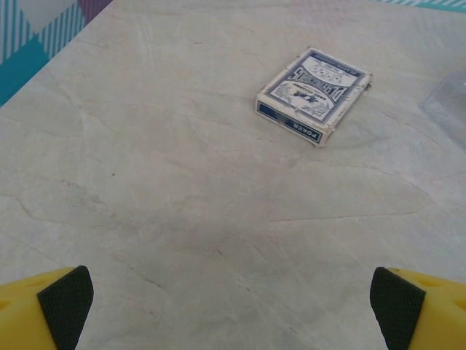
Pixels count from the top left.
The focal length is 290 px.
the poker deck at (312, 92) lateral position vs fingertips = 6.9 cm right
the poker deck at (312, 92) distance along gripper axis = 17.4 cm
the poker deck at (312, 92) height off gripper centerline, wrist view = 3.1 cm up
